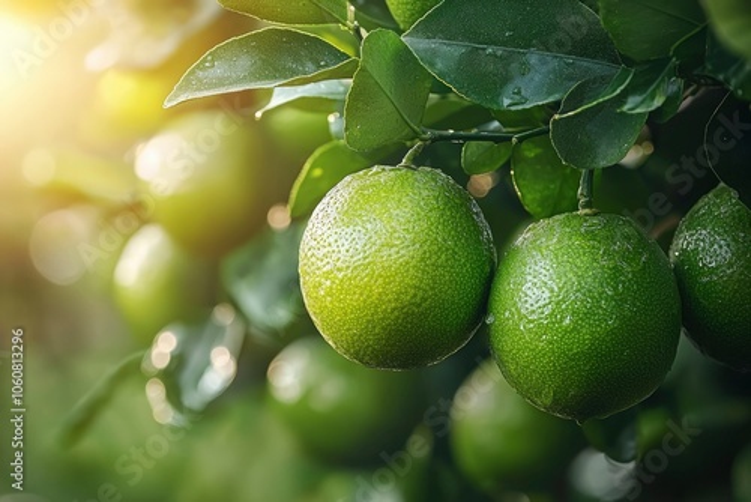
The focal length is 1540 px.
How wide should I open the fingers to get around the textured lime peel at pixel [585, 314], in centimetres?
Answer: The true width of the textured lime peel at pixel [585, 314] is 5.3 cm.
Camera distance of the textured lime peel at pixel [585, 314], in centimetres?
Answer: The textured lime peel at pixel [585, 314] is at a depth of 42.7 cm.
